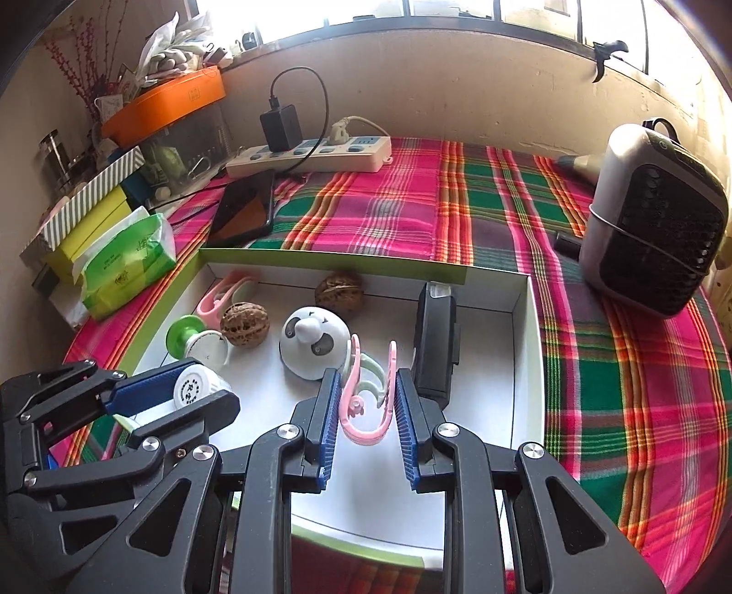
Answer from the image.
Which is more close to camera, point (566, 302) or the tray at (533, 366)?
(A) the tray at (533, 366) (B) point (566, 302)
A
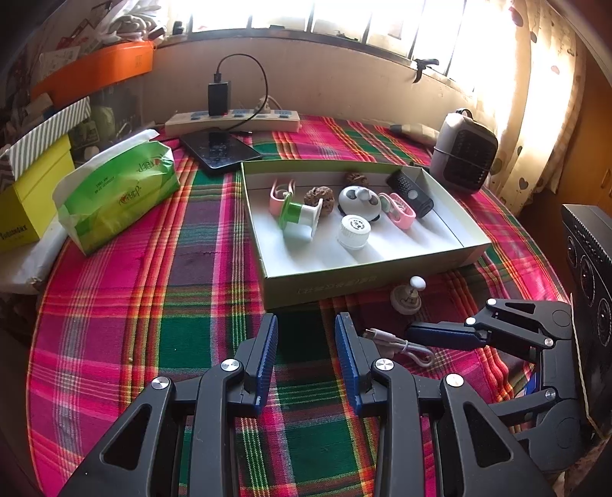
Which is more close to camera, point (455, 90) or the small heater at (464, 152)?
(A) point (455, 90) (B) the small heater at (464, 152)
B
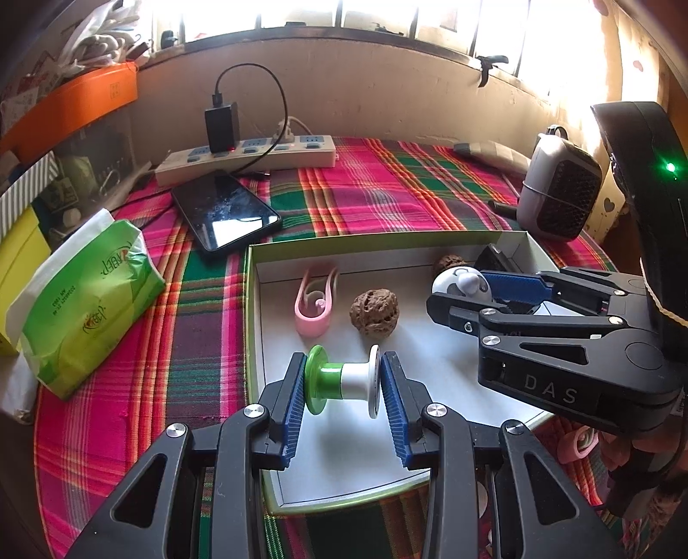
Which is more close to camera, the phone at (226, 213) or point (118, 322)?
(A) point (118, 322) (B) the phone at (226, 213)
A
